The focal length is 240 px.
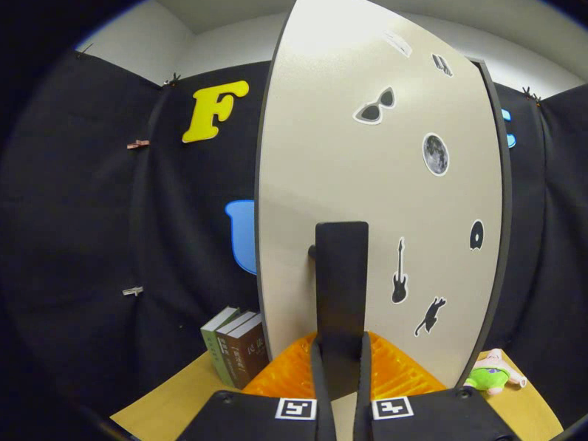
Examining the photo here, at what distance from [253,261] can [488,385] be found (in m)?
0.863

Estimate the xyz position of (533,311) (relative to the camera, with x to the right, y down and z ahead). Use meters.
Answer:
(1.015, 0.452, 0.582)

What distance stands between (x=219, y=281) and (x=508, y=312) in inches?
48.84

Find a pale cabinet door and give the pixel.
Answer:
(376, 204)

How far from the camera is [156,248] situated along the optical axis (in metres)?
0.884

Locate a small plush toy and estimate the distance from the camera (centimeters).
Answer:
(491, 376), 33.9 centimeters

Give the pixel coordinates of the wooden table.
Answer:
[178,410]

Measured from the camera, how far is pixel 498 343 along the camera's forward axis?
68.2 cm

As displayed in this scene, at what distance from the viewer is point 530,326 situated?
57.5cm

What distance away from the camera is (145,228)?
88.2 cm

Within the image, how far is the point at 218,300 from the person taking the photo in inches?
33.77

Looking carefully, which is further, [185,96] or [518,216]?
[185,96]

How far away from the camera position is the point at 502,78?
2.023 feet

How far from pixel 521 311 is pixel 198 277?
4.634 feet

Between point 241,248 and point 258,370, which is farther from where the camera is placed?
point 241,248

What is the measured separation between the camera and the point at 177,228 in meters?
0.863

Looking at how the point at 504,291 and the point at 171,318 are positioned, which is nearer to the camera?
the point at 504,291

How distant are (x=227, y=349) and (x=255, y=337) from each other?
85mm

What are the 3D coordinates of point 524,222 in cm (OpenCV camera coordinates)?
(91.1, -0.9, 64.8)

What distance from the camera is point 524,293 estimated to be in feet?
2.126
